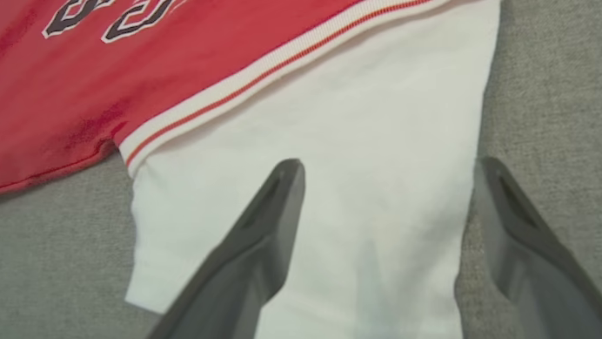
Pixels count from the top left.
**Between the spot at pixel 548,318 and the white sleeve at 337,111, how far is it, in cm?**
9.6 centimeters

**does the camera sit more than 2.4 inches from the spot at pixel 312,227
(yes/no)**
yes

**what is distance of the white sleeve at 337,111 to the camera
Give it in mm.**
145 millimeters

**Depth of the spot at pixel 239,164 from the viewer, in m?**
0.158 meters

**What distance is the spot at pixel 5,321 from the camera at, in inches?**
8.4 inches

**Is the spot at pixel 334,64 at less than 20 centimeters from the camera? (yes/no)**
yes

